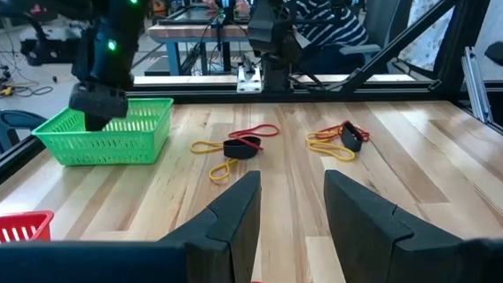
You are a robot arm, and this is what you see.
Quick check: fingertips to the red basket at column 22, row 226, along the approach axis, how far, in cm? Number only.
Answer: 9.5
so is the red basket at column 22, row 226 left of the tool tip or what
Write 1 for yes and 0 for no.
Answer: 1
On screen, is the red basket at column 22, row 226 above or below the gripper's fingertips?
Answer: below
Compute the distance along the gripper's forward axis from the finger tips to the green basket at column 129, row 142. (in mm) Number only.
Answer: 245
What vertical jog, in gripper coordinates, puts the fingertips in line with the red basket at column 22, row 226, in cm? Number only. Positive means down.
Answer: +9.4
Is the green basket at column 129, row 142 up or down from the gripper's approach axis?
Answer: down
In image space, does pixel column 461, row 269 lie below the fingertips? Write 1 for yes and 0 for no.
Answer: 1
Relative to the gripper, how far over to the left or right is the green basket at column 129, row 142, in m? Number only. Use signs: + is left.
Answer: +0.192
